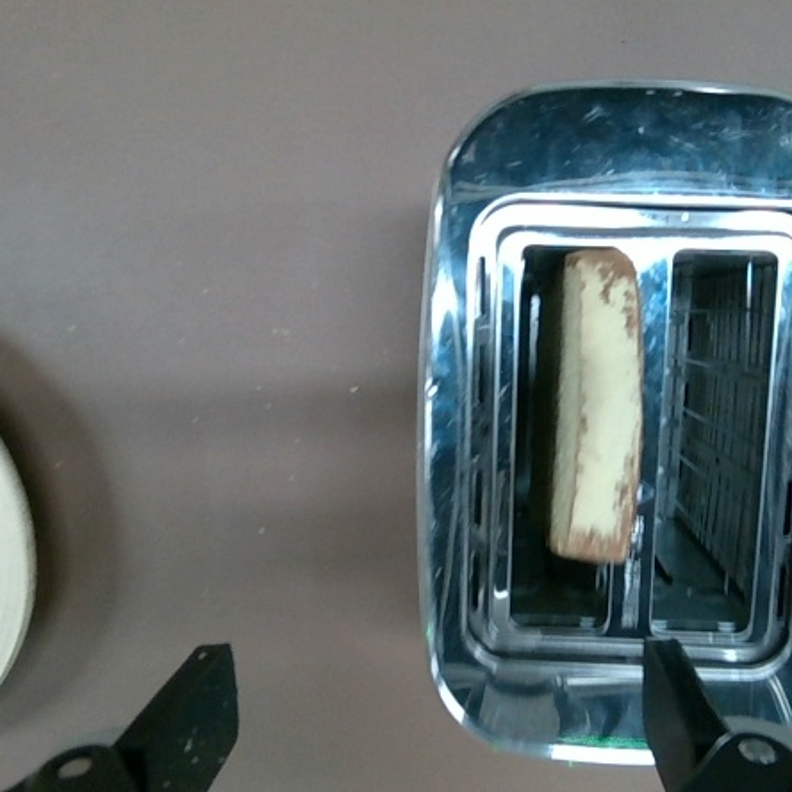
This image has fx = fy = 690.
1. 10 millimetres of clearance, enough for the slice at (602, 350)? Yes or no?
no
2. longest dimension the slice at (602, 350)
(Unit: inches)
3.9 inches
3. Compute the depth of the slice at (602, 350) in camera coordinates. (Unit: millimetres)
204 millimetres
